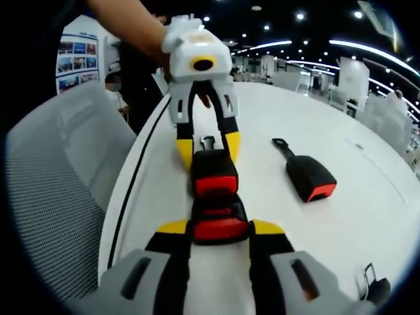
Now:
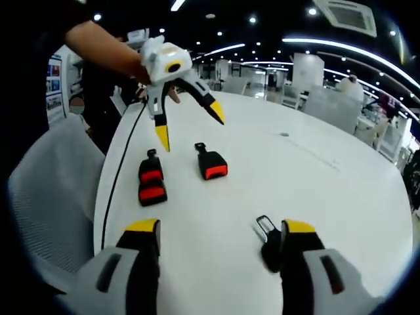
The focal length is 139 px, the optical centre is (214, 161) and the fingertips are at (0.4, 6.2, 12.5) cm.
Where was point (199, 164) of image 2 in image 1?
[289, 173]
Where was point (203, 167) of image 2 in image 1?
[306, 181]
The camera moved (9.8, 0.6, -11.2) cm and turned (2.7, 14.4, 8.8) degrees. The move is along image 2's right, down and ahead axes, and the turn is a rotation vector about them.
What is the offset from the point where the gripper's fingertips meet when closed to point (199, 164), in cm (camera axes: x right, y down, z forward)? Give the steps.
In image 1: (289, 173)
Lens distortion: too large to triangulate
Depth by eye ~ 28.3 cm
Right of the camera = (x - centre x) * depth / focal length = (199 - 214) * 28.3 / 139 = -3.1 cm
Down from the camera = (y - centre y) * depth / focal length = (164 - 161) * 28.3 / 139 = 0.6 cm
From the fingertips = (right, down, depth) - fingertips = (-3.1, 0.6, 28.3) - (0.4, 6.2, 12.5) = (-3.5, -5.6, 15.8) cm
Would the fingertips close on that exact spot? no
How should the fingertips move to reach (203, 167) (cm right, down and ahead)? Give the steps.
In image 1: (306, 181)
Lens distortion: too large to triangulate
Depth by eye ~ 26.5 cm
Right of the camera = (x - centre x) * depth / focal length = (203 - 214) * 26.5 / 139 = -2.1 cm
Down from the camera = (y - centre y) * depth / focal length = (167 - 161) * 26.5 / 139 = 1.1 cm
From the fingertips = (right, down, depth) - fingertips = (-2.1, 1.1, 26.5) - (0.4, 6.2, 12.5) = (-2.5, -5.1, 14.0) cm
Would the fingertips close on that exact spot? no
